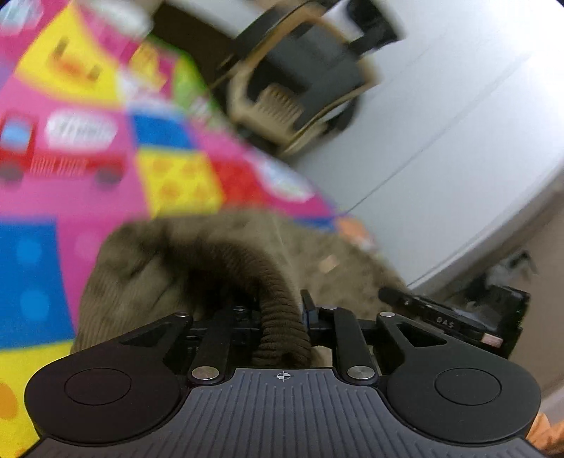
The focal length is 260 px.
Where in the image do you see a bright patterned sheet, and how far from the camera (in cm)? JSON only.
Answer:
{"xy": [88, 169], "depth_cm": 19.4}

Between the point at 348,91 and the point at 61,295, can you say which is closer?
the point at 61,295

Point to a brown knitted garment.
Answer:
(219, 254)

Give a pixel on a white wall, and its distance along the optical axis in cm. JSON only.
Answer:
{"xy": [441, 123], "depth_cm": 77.8}

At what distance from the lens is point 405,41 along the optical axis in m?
0.904

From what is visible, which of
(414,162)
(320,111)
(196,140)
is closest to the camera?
(196,140)

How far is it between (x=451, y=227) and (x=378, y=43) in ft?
2.319

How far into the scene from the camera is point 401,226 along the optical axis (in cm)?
84.5

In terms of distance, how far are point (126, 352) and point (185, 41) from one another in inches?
56.60

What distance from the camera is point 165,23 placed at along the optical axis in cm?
87.0

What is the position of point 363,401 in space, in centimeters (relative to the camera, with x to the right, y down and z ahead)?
(1.8, 3.8, 4.9)

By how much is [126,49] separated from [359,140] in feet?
2.999

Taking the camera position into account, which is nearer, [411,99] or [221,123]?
[221,123]

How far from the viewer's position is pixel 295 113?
0.984m

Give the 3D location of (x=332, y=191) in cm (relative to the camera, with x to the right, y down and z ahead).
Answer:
(19.7, -17.2, 107.6)

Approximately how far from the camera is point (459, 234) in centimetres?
69.6

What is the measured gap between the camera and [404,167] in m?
0.869

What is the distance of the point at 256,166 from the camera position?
0.420 meters

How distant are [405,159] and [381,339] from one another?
0.937 metres

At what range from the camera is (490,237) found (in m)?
0.661
